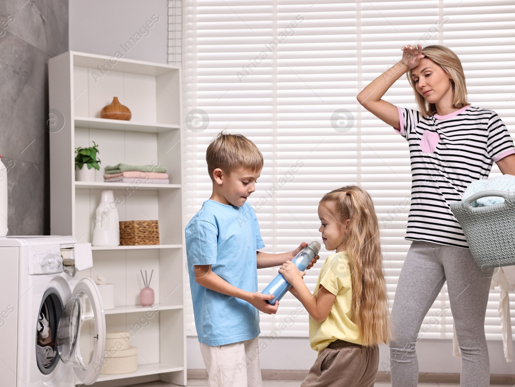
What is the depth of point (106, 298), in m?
2.61
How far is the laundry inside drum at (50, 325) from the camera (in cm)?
178.0
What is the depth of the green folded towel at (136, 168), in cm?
267.6
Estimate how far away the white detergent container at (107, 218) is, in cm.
262.9
